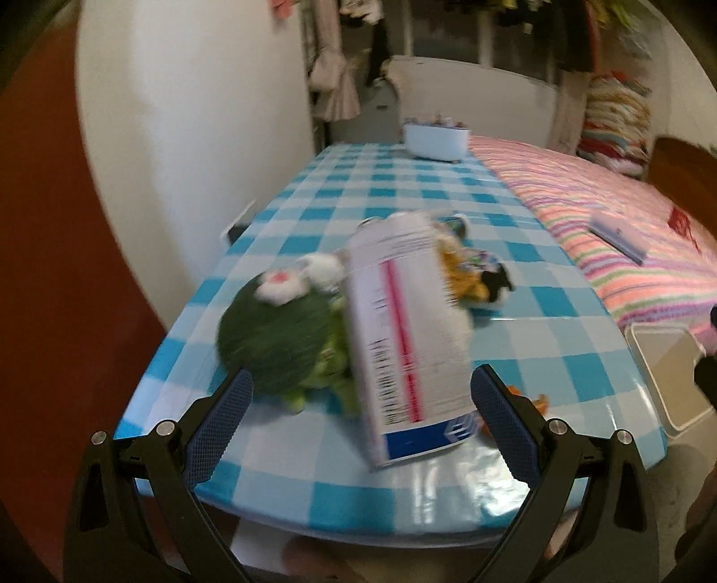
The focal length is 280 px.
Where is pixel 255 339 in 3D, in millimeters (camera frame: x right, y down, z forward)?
(-62, 26, 155)

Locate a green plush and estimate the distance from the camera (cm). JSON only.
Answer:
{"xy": [274, 332], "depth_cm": 15.6}

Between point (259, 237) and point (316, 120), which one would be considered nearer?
point (259, 237)

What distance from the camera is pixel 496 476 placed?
150 mm

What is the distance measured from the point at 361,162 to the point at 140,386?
783 mm

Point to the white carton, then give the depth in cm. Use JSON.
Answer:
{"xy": [403, 332], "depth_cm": 16.6}

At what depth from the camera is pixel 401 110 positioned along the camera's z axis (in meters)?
2.21

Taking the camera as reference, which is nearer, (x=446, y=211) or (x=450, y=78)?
(x=446, y=211)

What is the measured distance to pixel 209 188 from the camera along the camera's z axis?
1.975ft

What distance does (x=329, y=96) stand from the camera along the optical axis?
4.710 feet

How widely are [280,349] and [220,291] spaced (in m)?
0.22

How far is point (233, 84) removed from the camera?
595 mm

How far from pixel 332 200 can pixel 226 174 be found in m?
0.39

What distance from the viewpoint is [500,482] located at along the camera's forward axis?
5.75 inches

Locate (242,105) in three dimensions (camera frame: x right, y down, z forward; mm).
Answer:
(-382, -611, 677)

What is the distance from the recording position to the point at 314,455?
0.18m

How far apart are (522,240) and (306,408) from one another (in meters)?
0.41

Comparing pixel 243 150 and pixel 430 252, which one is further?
pixel 243 150

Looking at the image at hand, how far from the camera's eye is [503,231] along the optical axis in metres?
0.42
